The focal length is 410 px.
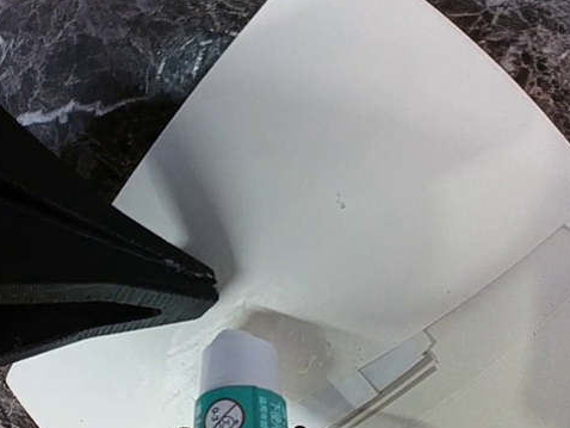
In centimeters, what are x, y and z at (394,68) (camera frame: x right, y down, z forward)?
(2.7, -3.5, 9.3)

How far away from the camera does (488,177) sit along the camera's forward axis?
0.09 metres

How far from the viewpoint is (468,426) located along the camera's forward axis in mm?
97

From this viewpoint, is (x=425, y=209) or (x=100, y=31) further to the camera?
(x=100, y=31)

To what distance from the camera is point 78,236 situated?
0.07m

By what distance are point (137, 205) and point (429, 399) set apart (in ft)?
0.33

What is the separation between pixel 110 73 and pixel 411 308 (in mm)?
112

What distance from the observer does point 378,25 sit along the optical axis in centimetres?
9.3

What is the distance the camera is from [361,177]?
9.8 cm

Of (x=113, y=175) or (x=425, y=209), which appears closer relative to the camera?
(x=425, y=209)

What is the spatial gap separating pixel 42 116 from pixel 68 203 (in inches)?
3.03

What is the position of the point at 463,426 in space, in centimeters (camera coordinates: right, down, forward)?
(5.2, 5.8, 9.7)

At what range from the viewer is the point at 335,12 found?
0.10 metres

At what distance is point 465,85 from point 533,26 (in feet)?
0.08

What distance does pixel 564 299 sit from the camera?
3.42 inches

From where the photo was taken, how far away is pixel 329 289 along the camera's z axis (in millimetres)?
103

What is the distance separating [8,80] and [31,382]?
0.429 feet

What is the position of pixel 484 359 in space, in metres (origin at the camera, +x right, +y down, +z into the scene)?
(0.053, 0.037, 0.094)

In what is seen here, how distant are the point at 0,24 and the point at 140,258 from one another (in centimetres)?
13.5

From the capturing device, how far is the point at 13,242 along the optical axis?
0.196 feet
